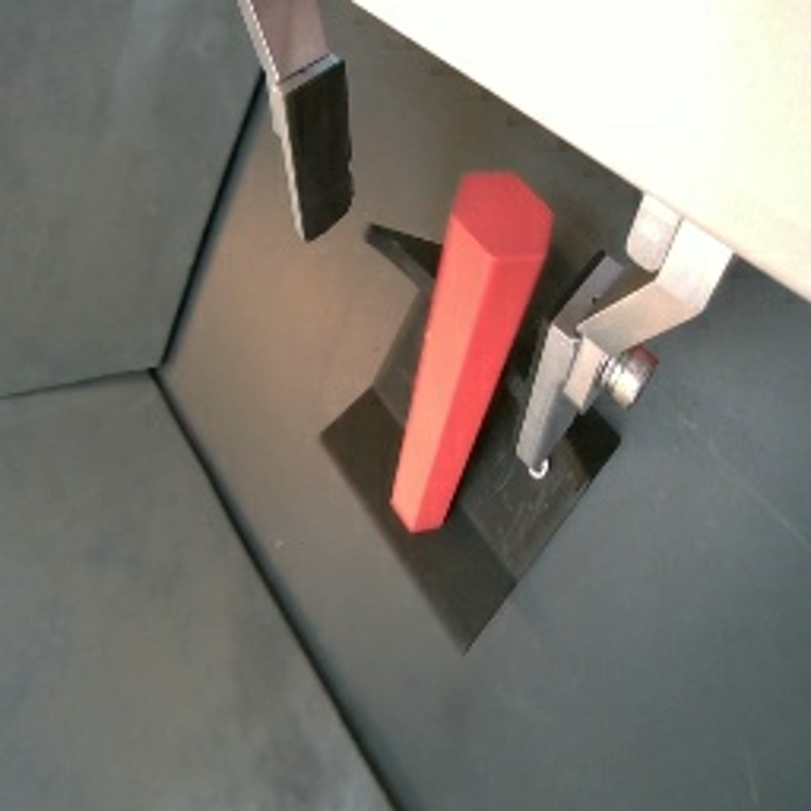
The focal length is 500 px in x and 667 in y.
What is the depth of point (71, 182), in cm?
35.2
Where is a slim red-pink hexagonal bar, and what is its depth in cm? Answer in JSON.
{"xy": [498, 232], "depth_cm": 14.6}
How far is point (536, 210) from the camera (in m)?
0.15
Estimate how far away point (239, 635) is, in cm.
35.1
